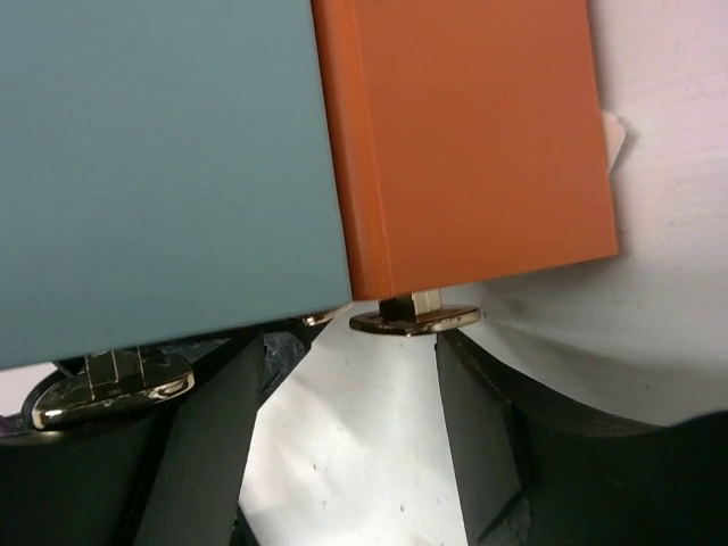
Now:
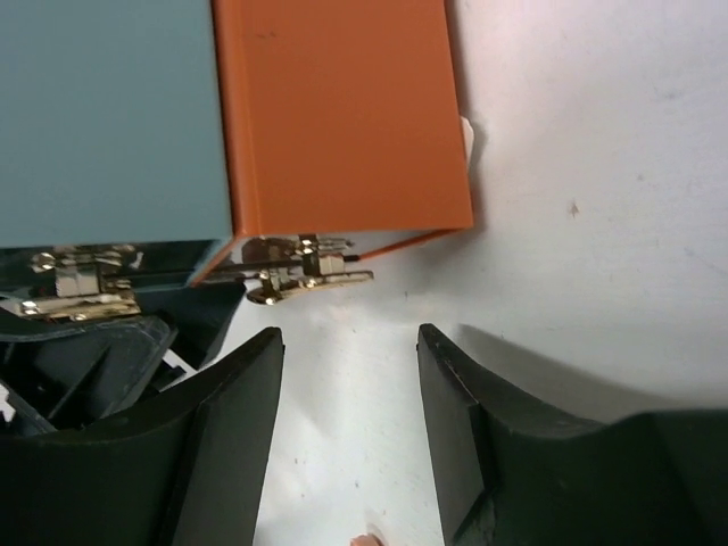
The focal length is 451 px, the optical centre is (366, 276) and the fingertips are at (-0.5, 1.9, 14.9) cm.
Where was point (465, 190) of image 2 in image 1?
[610, 212]
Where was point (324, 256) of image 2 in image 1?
[420, 291]
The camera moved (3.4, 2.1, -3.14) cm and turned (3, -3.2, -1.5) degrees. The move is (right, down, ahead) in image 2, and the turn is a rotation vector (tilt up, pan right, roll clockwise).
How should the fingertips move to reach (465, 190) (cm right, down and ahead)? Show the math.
Same point in image 1: (610, 212)
Lens distortion: small
Corrected for the turn = (610, 212) rotated by (-3, 3.2, 1.5) degrees = (643, 241)
Disparity in x = 643 - 465 = 178 px
Pixels from centre = 643 - 366 = 277 px
Depth = (focal length * move right - pixels from centre * move ahead) / disparity = (451 * 3.4 - 277 * (-3.14)) / 178 = (1533.4 - (-869.78)) / 178 = 2403.18 / 178 = 13.5 cm
Right of the camera = (x - centre x) * depth / focal length = (465 - 366) * 13.5 / 451 = 3.0 cm
Down from the camera = (y - centre y) * depth / focal length = (190 - 276) * 13.5 / 451 = -2.6 cm
Offset = (right, down, depth) - fingertips = (3.0, -2.6, 13.5) - (-0.5, 1.9, 14.9) = (3.5, -4.5, -1.4) cm
If I closed now, would that point be between the fingertips? no
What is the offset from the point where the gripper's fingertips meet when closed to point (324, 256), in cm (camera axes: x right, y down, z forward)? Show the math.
Same point in image 1: (420, 291)
Lens distortion: small
Corrected for the turn = (420, 291) rotated by (-3, 3.2, 1.5) degrees = (445, 317)
Disparity in x = 445 - 324 = 121 px
Pixels from centre = 445 - 366 = 79 px
Depth = (focal length * move right - pixels from centre * move ahead) / disparity = (451 * 3.4 - 79 * (-3.14)) / 121 = (1533.4 - (-248.06)) / 121 = 1781.46 / 121 = 14.7 cm
Right of the camera = (x - centre x) * depth / focal length = (324 - 366) * 14.7 / 451 = -1.4 cm
Down from the camera = (y - centre y) * depth / focal length = (256 - 276) * 14.7 / 451 = -0.7 cm
Offset = (right, down, depth) - fingertips = (-1.4, -0.7, 14.7) - (-0.5, 1.9, 14.9) = (-0.9, -2.6, -0.2) cm
If I closed now, would that point be between the fingertips? no
